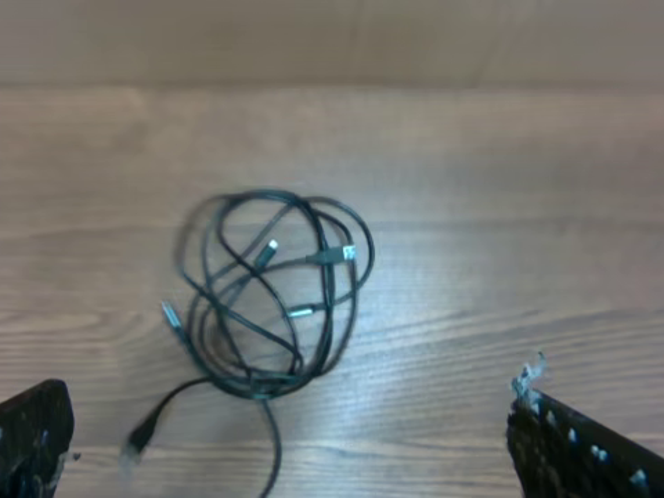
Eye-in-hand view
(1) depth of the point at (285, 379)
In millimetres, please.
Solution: 428mm
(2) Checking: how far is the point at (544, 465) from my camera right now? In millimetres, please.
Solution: 86mm
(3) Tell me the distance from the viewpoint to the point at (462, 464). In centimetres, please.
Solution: 42.8cm
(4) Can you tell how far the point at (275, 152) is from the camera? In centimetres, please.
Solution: 48.2cm
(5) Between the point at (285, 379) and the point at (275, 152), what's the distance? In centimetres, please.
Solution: 23.6cm
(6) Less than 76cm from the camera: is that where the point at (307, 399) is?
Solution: yes
